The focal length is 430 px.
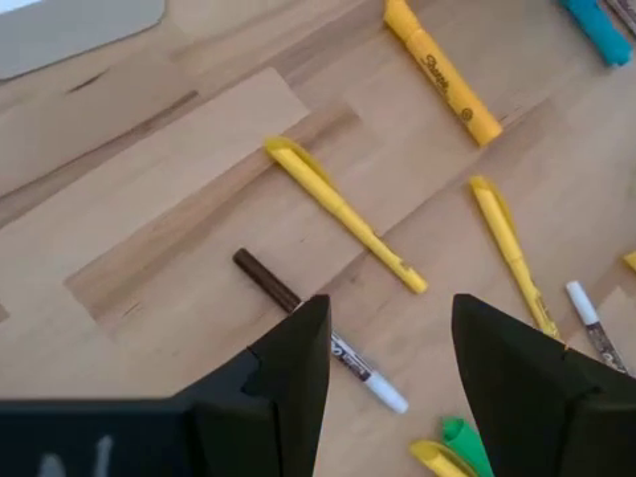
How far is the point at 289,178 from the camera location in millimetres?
275

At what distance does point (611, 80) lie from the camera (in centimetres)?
33.0

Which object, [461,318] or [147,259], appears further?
[147,259]

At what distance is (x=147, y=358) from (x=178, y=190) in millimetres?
98

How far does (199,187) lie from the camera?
266 millimetres

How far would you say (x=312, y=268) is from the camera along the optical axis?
0.266m

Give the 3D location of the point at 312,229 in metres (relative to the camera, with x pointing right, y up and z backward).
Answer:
(-0.003, 0.005, -0.271)

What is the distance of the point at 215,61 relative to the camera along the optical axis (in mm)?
282

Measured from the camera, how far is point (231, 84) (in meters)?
0.281

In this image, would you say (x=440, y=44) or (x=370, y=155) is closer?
(x=370, y=155)

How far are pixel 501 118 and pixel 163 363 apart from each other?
279mm

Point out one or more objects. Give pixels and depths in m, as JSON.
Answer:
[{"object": "dark-capped marker", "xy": [276, 286], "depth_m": 0.254}]

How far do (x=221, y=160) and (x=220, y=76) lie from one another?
0.188 feet

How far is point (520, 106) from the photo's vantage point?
0.312 m

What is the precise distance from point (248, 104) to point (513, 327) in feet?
0.784

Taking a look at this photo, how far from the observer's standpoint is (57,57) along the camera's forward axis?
10.44 inches

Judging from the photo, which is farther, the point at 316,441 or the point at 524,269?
the point at 524,269

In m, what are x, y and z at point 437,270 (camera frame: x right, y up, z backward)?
(0.080, -0.021, -0.278)
